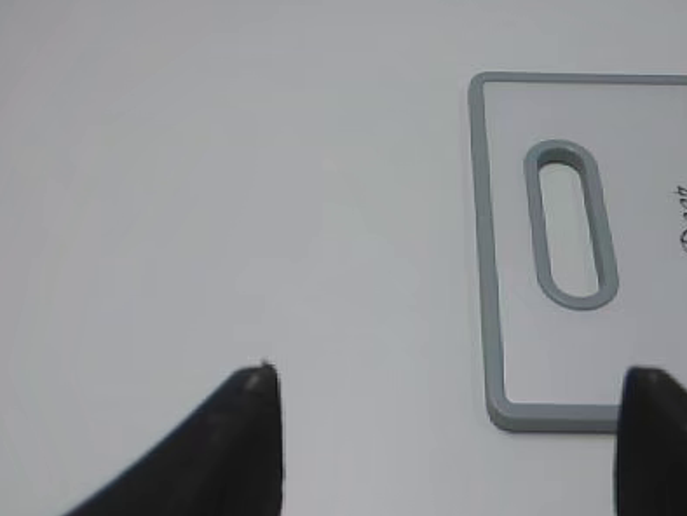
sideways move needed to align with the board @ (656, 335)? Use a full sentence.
For the fingers to line up with the board @ (656, 335), the hand should shift 0.101m right.
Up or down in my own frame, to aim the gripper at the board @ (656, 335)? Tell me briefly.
Move the gripper down.
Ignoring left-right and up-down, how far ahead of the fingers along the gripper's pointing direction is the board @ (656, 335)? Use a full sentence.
Along the tool axis, the board @ (656, 335) sits beyond the tool tip by 0.254m.
